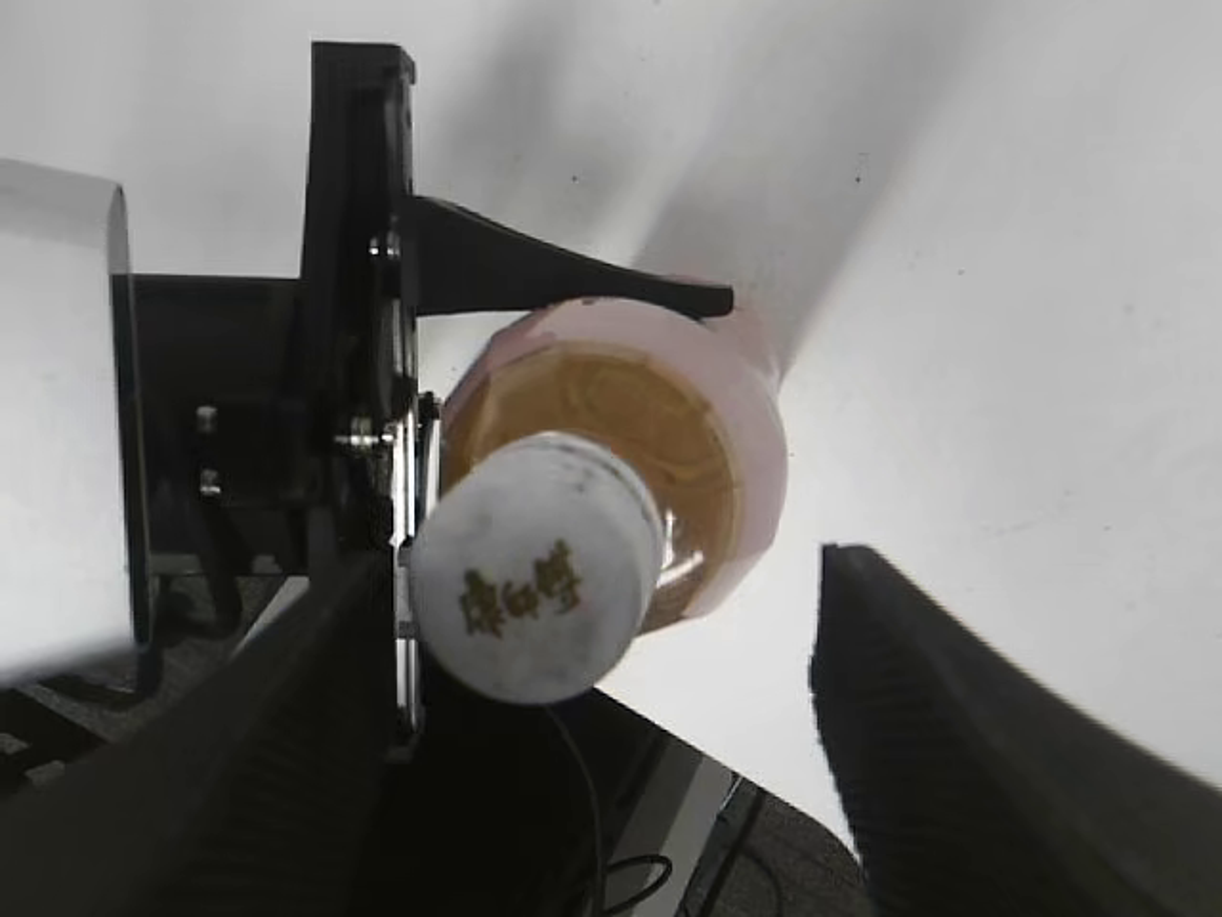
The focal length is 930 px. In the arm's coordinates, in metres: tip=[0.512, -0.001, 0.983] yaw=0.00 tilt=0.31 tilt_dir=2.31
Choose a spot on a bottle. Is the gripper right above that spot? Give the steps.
Bottle: at (652, 421)
Where the gripper would land: (606, 620)
Error right in the image ≈ 0.002 m
Error up in the image ≈ 0.020 m
Image right, in the arm's axes = (cos(yaw), sin(yaw)) = (cos(0.00), sin(0.00)) = (1.000, 0.000)
Image up, in the arm's axes = (-sin(yaw), cos(yaw)) = (0.000, 1.000)
Move = error right × image right + error up × image up = 0.002 × (1.000, 0.000) + 0.020 × (0.000, 1.000) = (0.002, 0.020) m
New position = tip + move = (0.512, -0.001) + (0.002, 0.020) = (0.514, 0.019) m
Distance to move = √(0.002² + 0.020²) = 0.02010 m
Lined up (within 0.02 m)? 0.02010 ≥ 0.02, so no
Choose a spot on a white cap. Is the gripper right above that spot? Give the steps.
White cap: at (537, 558)
Where the gripper would land: (606, 620)
Error right in the image ≈ -0.006 m
Error up in the image ≈ 0.012 m
Image right, in the arm's axes = (cos(yaw), sin(yaw)) = (cos(0.00), sin(0.00)) = (1.000, 0.000)
Image up, in the arm's axes = (-sin(yaw), cos(yaw)) = (0.000, 1.000)
Move = error right × image right + error up × image up = -0.006 × (1.000, 0.000) + 0.012 × (0.000, 1.000) = (-0.006, 0.012) m
New position = tip + move = (0.512, -0.001) + (-0.006, 0.012) = (0.506, 0.011) m
Distance to move = √((-0.006)² + 0.012²) = 0.013 m
Lined up (within 0.02 m)? 0.013 < 0.02, so yes
